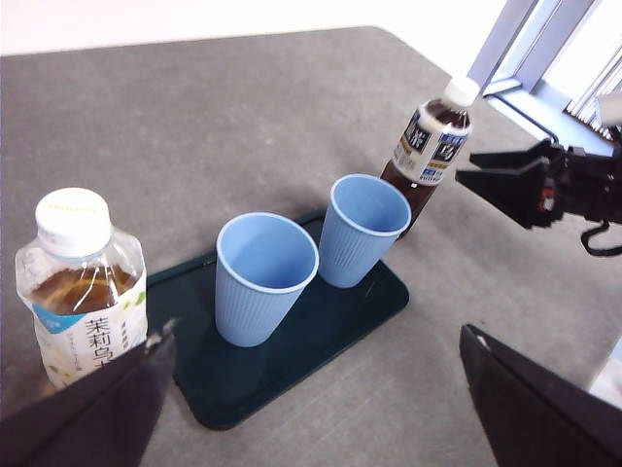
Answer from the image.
Which sits closer to the camera, pixel x=226, y=377 or pixel x=108, y=160, in this frame? Reply in plain English.
Answer: Comparing pixel x=226, y=377 with pixel x=108, y=160, the nearer to the camera is pixel x=226, y=377.
I'm checking: pixel x=430, y=117 further than 0.6 meters from the camera? Write 1 for yes and 0 for no.
Answer: 0
does the camera sit more than 0.3 meters from pixel x=338, y=434
Write 1 for yes and 0 for no.
Answer: 1
Need the closer of pixel x=532, y=384 and pixel x=149, y=116 to the camera. Reply in plain English.
Answer: Between pixel x=532, y=384 and pixel x=149, y=116, the lens is nearest to pixel x=532, y=384.
i need the depth for pixel x=108, y=419
Reply in plain English.
Answer: The camera sees pixel x=108, y=419 at a depth of 0.091 meters.
Between pixel x=149, y=116 and pixel x=108, y=419, how far is it? Reply in plain English.
Answer: The direct distance between pixel x=108, y=419 and pixel x=149, y=116 works out to 0.587 meters.
